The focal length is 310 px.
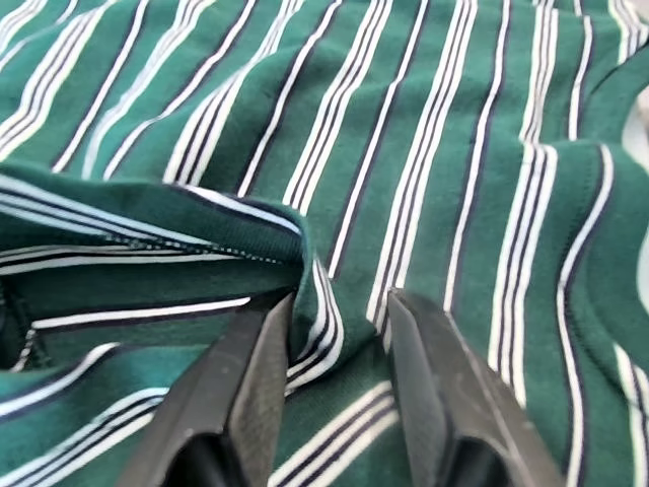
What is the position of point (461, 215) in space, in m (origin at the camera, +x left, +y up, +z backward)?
(-0.048, 0.018, -0.114)

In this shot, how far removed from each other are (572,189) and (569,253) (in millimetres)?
24

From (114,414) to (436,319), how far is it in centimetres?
8.9

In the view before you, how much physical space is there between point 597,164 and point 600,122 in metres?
0.040

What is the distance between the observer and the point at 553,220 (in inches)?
4.40

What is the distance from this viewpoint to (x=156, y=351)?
8.9 cm

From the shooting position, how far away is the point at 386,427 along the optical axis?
8.5 centimetres

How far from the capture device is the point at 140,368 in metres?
0.087

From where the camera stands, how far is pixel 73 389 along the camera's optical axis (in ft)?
0.270

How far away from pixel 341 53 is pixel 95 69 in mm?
110

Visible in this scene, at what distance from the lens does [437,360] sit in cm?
6.5

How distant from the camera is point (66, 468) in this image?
78 mm

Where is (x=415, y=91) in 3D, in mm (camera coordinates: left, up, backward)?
(-37, 76, -135)

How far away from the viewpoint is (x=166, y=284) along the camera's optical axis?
0.316ft

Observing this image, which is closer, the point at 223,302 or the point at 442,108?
the point at 223,302

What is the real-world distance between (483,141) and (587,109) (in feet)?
0.197

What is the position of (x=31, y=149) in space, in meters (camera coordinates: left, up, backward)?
(0.118, 0.045, -0.119)

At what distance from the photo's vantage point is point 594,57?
0.485ft

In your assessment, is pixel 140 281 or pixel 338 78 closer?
pixel 140 281

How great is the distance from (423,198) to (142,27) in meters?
0.155
